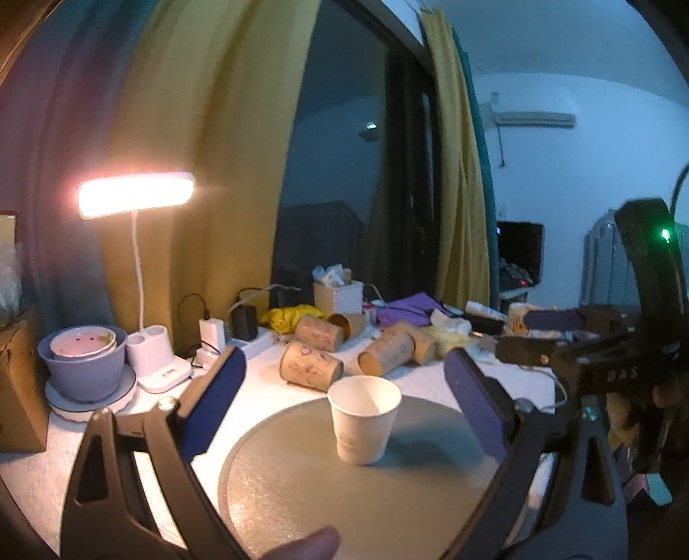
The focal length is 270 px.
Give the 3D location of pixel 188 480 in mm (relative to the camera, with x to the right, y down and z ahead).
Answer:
(-39, 52, 44)

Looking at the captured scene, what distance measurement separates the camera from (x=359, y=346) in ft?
1.849

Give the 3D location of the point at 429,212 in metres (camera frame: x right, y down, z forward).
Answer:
(0.428, -0.334, 1.242)

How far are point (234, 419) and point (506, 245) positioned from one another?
202.6 centimetres

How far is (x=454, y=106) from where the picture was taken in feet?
3.522

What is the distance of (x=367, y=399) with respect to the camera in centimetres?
27.0

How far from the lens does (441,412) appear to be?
0.319m

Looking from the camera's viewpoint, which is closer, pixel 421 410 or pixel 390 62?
pixel 421 410

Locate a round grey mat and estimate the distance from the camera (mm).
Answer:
(301,487), 195 mm

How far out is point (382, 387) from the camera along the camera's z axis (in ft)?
0.869

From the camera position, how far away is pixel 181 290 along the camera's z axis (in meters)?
0.434

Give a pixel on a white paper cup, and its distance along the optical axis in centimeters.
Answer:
[364, 418], 20.9 centimeters

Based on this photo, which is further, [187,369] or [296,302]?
[296,302]

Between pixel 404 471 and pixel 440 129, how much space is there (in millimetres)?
1392

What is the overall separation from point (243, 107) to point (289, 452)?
0.570 m

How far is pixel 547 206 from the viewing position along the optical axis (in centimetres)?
161.5

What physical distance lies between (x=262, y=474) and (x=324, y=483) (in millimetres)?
63

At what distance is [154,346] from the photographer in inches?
13.72

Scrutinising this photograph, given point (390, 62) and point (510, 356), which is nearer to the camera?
point (510, 356)
